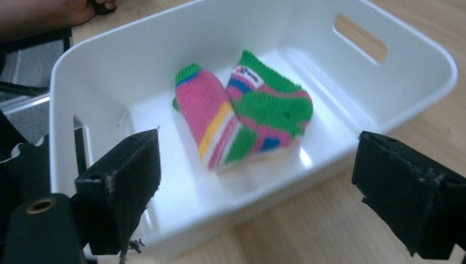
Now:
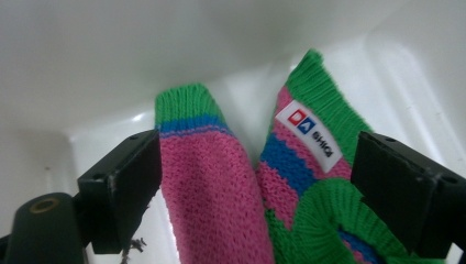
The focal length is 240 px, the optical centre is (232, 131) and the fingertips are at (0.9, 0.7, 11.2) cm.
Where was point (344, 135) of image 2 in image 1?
[264, 74]
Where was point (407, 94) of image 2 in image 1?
[303, 67]
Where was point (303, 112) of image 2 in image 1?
[243, 66]
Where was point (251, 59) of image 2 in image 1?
[220, 56]
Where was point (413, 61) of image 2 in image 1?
[302, 54]
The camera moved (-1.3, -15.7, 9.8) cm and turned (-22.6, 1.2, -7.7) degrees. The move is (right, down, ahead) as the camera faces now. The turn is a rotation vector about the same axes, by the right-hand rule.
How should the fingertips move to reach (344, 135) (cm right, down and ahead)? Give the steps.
Same point in image 1: (264, 74)
Lens distortion: small
Corrected for the turn = (264, 74) rotated by (22.6, -1.2, 7.7) degrees = (281, -36)
Shift in y = -36 - 135 = -171 px
Pixels from centre = -36 - 131 = -167 px
Depth = (focal length * move down - pixels from centre * move ahead) / shift = (240 * (-15.7) - (-167) * 9.8) / (-171) = (-3768 - (-1636.6)) / (-171) = -2131.4 / (-171) = 12.5 cm
Right of the camera = (x - centre x) * depth / focal length = (344 - 232) * 12.5 / 240 = 5.8 cm
Down from the camera = (y - centre y) * depth / focal length = (135 - 131) * 12.5 / 240 = 0.2 cm
From the fingertips = (right, down, depth) - fingertips = (5.8, 0.2, 12.5) - (0.9, 0.7, 11.2) = (4.9, -0.5, 1.3) cm
Between the fingers? maybe
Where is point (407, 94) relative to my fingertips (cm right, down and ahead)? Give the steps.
Same point in image 1: (303, 67)
Lens distortion: small
Corrected for the turn = (303, 67) rotated by (22.6, -1.2, 7.7) degrees = (328, -39)
Shift in y = -39 - 94 = -133 px
Pixels from centre = -39 - 131 = -170 px
Depth = (focal length * move down - pixels from centre * move ahead) / shift = (240 * (-15.7) - (-170) * 9.8) / (-133) = (-3768 - (-1666)) / (-133) = -2102 / (-133) = 15.8 cm
Right of the camera = (x - centre x) * depth / focal length = (407 - 232) * 15.8 / 240 = 11.5 cm
Down from the camera = (y - centre y) * depth / focal length = (94 - 131) * 15.8 / 240 = -2.4 cm
From the fingertips = (right, down, depth) - fingertips = (11.5, -2.4, 15.8) - (0.9, 0.7, 11.2) = (10.6, -3.1, 4.6) cm
Between the fingers? no
